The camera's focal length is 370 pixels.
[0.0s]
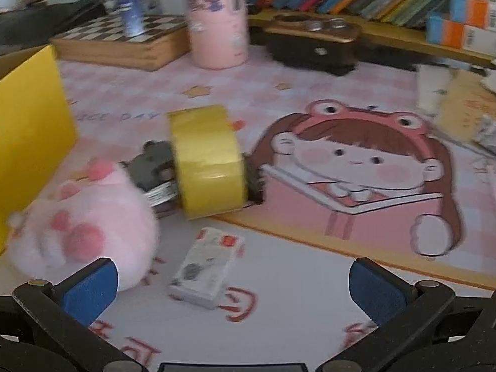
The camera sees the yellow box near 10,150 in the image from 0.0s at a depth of 29.8 cm.
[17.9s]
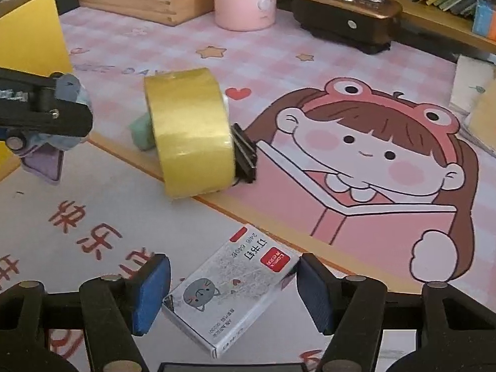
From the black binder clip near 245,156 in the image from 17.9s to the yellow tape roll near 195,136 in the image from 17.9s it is 6.9 cm.
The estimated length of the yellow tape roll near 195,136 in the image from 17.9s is 7.9 cm.
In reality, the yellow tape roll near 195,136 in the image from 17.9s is 4.4 cm wide.
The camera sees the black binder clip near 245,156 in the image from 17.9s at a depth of 27.2 cm.
